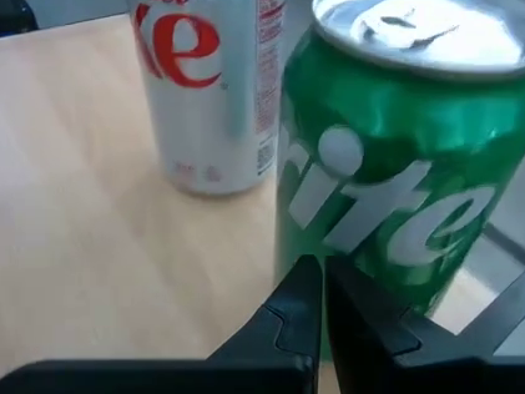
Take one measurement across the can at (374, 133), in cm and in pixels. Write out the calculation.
Physical size ≈ 5.5 cm
Opposite edges: (283, 113), (516, 165)
Size in pixels = sqrt((516 - 283)^2 + (165 - 113)^2) = 239 px
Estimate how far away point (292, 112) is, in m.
0.097
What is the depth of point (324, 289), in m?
0.094
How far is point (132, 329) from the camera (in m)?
0.165
